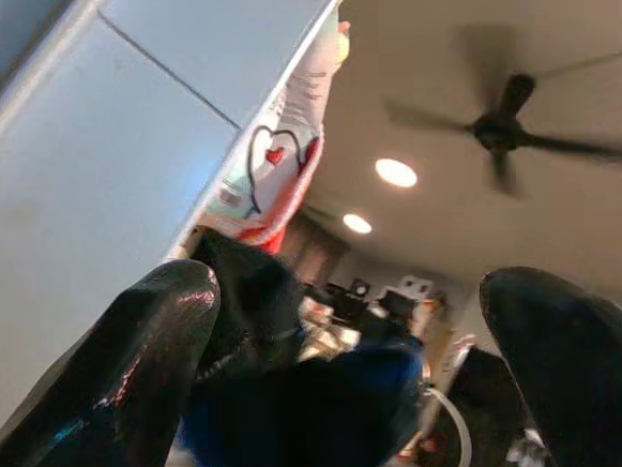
Along the viewing direction, how far away is pixel (130, 330)?
(A) 1.7 centimeters
(B) 6.7 centimeters
(C) 13.2 centimeters
(D) 3.4 centimeters
B
Give me the depth of pixel (268, 90).
(A) 35.5 centimeters
(B) 70.8 centimeters
A
So how far away from us is pixel (10, 136) in this picture?
(A) 54.2 centimeters
(B) 13.5 centimeters
(C) 27.1 centimeters
(D) 6.7 centimeters
C
How far does pixel (23, 309) lie from the point of view of this shot?
(A) 29.0 centimeters
(B) 11.4 centimeters
(C) 18.2 centimeters
A
How far away from the viewer does pixel (42, 64) sit?
(A) 26.5 centimeters
(B) 16.2 centimeters
(C) 43.2 centimeters
(D) 9.9 centimeters
A
So how far away from us is pixel (62, 221) in this picture?
(A) 64.9 centimeters
(B) 29.6 centimeters
(C) 142.3 centimeters
B
Calculate the distance from pixel (268, 90) to pixel (62, 221).
(A) 59.2 centimeters
(B) 40.0 centimeters
(C) 18.2 centimeters
(D) 27.0 centimeters
C
How far does pixel (3, 107) lie from the point of view of this shot?
(A) 25.9 centimeters
(B) 5.5 centimeters
(C) 12.0 centimeters
A
